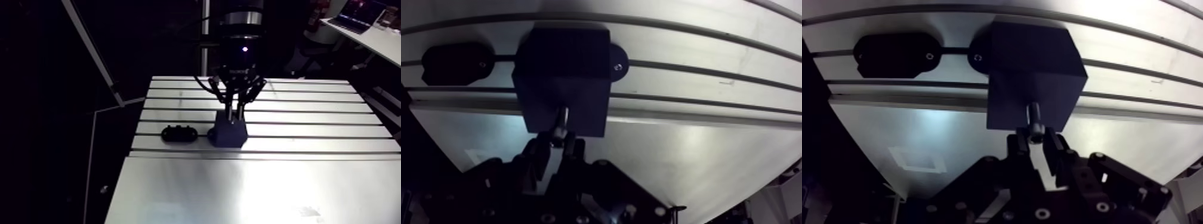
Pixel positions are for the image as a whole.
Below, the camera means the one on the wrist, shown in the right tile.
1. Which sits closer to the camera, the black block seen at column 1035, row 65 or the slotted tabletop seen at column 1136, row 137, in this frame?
It looks like the black block is nearer.
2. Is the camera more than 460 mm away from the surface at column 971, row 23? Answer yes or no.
no
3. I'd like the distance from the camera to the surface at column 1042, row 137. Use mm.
Roughly 169 mm.
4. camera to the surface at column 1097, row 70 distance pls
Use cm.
Around 24.2 cm.
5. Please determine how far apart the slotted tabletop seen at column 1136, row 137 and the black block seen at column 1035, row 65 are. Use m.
It comes to 0.278 m.
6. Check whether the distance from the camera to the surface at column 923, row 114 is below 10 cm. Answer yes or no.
no
